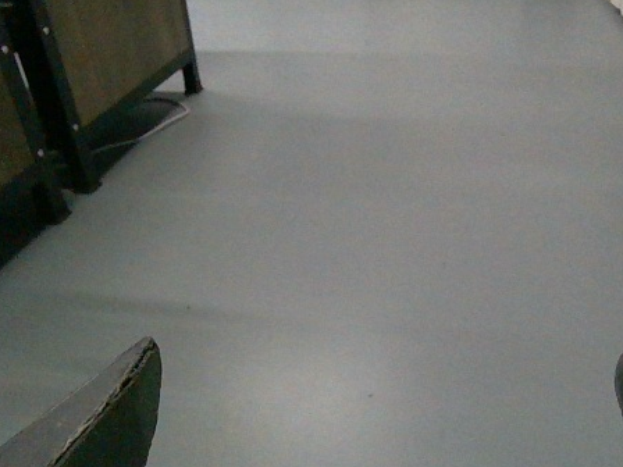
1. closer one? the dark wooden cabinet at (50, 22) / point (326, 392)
Point (326, 392)
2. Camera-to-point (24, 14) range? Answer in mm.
1074 mm
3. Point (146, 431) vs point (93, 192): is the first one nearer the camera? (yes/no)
Yes
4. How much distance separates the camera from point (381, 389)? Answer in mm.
753 mm
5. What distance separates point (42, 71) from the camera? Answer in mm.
1134 mm
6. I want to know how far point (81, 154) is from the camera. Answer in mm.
1249 mm
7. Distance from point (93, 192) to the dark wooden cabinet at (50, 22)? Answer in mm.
364 mm
